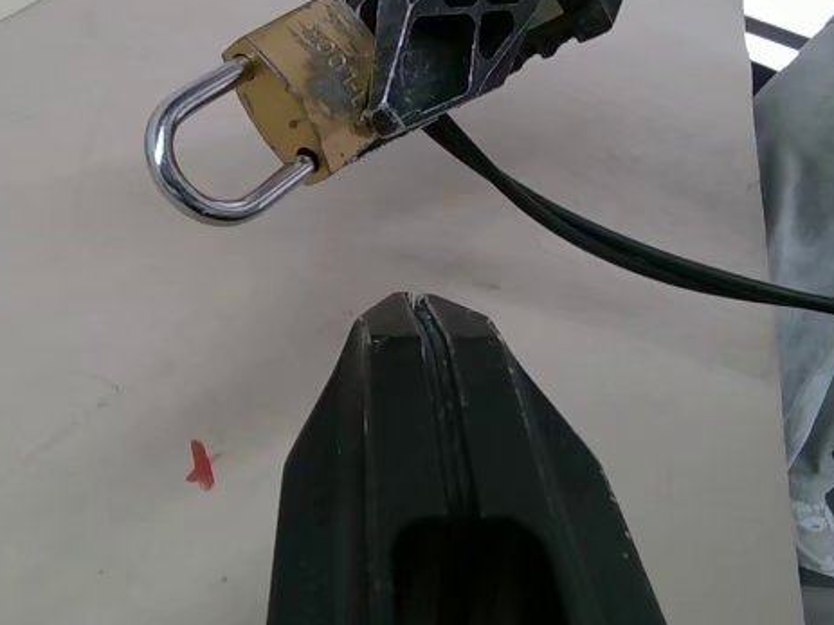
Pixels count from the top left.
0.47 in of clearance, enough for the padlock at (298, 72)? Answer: no
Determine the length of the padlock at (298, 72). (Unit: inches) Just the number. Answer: 1.4
